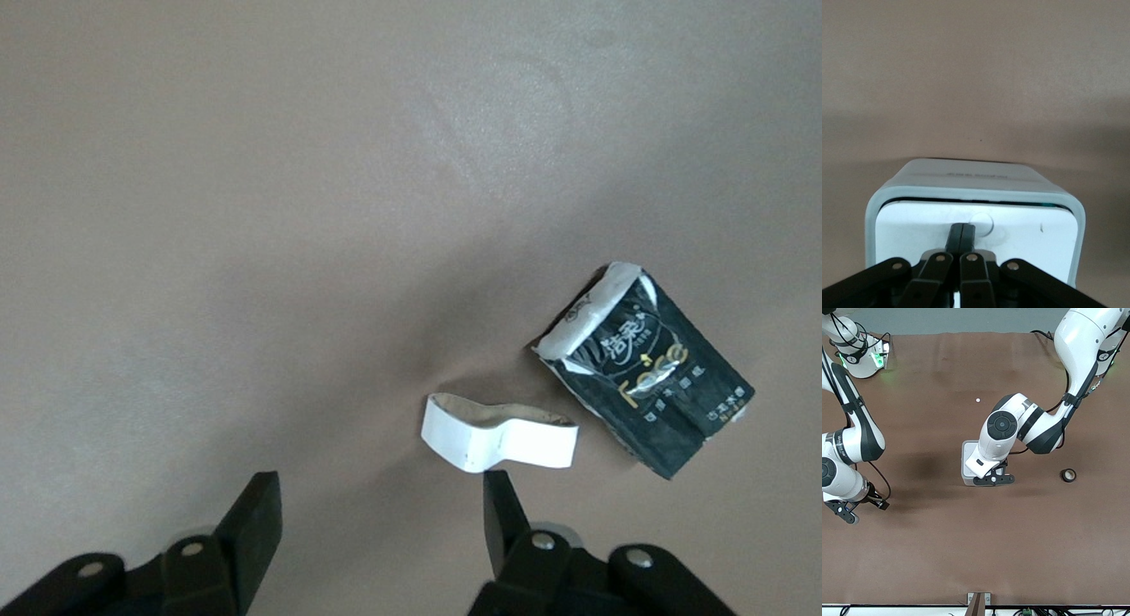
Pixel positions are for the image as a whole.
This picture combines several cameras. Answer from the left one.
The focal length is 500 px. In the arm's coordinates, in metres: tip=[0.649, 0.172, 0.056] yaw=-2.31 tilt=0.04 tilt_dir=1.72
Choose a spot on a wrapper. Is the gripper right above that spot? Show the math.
Wrapper: at (645, 373)
Where the gripper would land: (391, 425)
Error right in the image ≈ 0.098 m
Error up in the image ≈ 0.032 m
Image right, in the arm's axes = (cos(yaw), sin(yaw)) = (cos(-2.31), sin(-2.31)) = (-0.674, -0.739)
Image up, in the arm's axes = (-sin(yaw), cos(yaw)) = (0.739, -0.674)
Move = error right × image right + error up × image up = 0.098 × (-0.674, -0.739) + 0.032 × (0.739, -0.674) = (-0.042, -0.094) m
New position = tip + move = (0.649, 0.172) + (-0.042, -0.094) = (0.607, 0.078) m
Distance to move = √((-0.042)² + (-0.094)²) = 0.103 m
Lined up (within 0.02 m)? 0.103 ≥ 0.02, so no
